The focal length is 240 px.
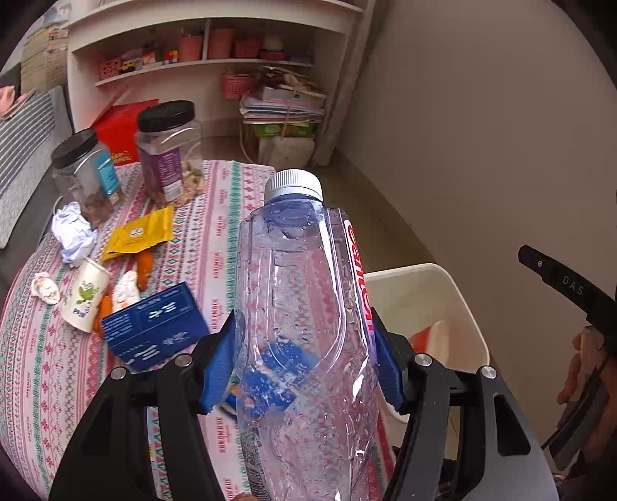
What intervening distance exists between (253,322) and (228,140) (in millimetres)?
1227

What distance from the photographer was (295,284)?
93mm

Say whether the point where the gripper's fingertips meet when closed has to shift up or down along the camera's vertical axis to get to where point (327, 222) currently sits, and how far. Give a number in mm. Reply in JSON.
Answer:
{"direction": "up", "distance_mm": 50}

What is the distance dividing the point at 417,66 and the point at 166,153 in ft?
2.53

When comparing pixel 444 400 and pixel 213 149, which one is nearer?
pixel 444 400

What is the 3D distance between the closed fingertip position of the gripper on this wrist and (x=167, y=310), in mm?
150

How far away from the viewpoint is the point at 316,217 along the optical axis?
106mm

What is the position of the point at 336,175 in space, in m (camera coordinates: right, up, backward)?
(0.145, 0.349, -1.002)

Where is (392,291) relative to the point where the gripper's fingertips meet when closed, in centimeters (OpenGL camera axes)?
(16.1, -3.1, -27.4)

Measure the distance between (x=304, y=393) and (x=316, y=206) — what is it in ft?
0.26

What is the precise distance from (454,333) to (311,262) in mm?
400

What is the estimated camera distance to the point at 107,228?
30.1 centimetres

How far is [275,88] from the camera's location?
0.70m

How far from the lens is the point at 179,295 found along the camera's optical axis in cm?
21.1

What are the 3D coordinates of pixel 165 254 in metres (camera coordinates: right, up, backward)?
(-0.203, 0.001, -0.306)

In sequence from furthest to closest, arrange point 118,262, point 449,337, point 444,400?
point 449,337, point 118,262, point 444,400

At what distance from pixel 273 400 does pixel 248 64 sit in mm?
1252

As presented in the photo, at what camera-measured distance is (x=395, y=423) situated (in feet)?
0.71

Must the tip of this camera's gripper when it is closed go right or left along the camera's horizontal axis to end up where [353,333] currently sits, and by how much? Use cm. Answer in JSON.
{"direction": "right", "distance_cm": 1.9}

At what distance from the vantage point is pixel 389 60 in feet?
1.99

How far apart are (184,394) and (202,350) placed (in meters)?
0.03

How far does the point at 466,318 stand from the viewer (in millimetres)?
334

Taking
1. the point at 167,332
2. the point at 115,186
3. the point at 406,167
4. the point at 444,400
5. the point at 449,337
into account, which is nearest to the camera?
the point at 444,400

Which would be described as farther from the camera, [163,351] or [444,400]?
[163,351]

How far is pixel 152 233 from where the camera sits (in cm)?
28.6

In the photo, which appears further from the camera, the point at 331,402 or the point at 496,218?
the point at 496,218

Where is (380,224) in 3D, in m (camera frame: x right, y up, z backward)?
(0.286, 0.115, -0.856)
